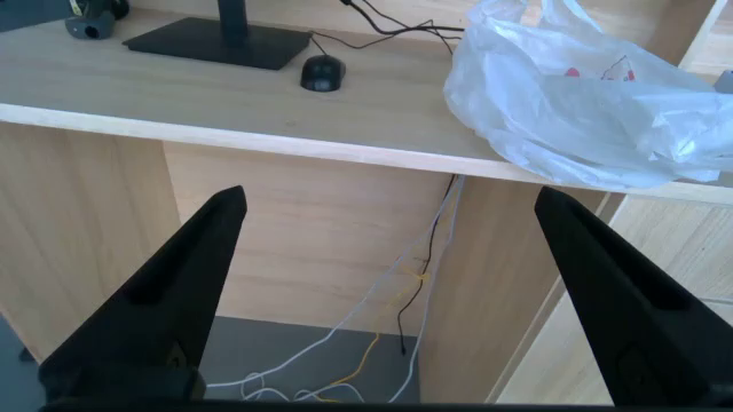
Prompt: Please tell me the depth of the spot at (258,101) as seen from the camera. Answer in millimetres. Number only.
Response: 376

Prompt: how far away is the bag @ (574,97) from the camera in this shot
Answer in millimetres. Number only.
Response: 270

Prompt: Between the spot at (110,309) and the spot at (198,115), what's closest to the camera?
Response: spot at (110,309)

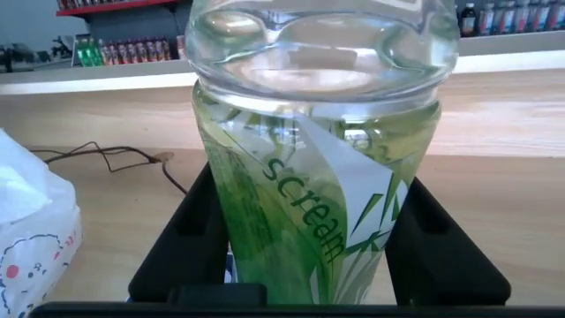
Prompt: Please tell me the depth of the spot at (33,121) as seen from the camera. Answer in millimetres. Number only.
Response: 661

Prompt: how far away is the spot at (92,236) from the camera in this shot
Answer in millimetres. Number only.
Response: 389

Prompt: Between the spot at (563,243) and the spot at (543,77), what's closest to the camera?
Response: spot at (563,243)

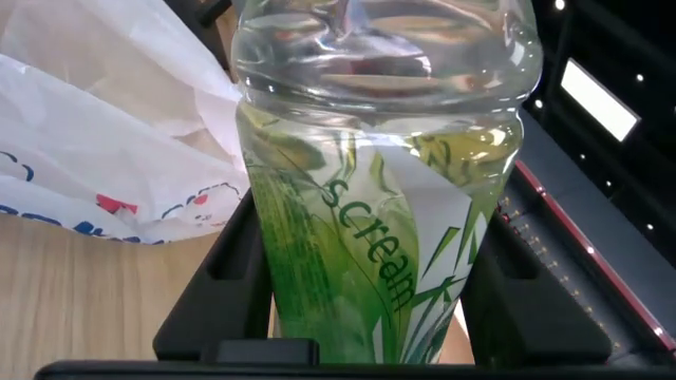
Prompt: Please tell me the depth of the spot at (181,95) as seen from the camera. Answer in millimetres. Number only.
Response: 305

Prompt: how far away is the spot at (60,341) from the camera in this shot
Answer in millimetres. Number only.
Response: 172

Prompt: Between the spot at (204,134) and the spot at (626,324), what's closest to the camera?
Response: spot at (204,134)

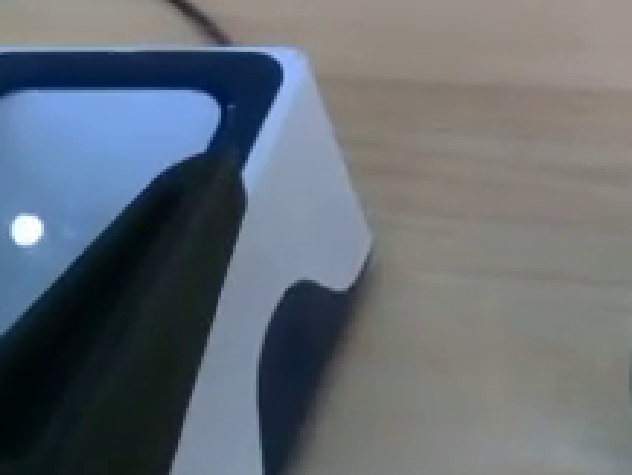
Prompt: Please tell me the depth of the spot at (301,409) as seen from the camera. Answer in millimetres. Number only.
Response: 221

Prompt: how far away is the white barcode scanner @ (21,208) from the camera in this shot
Answer in millimetres. Number only.
Response: 239

Prompt: Between the spot at (490,336) and the spot at (566,39), what's closest to the camera?
Response: spot at (490,336)

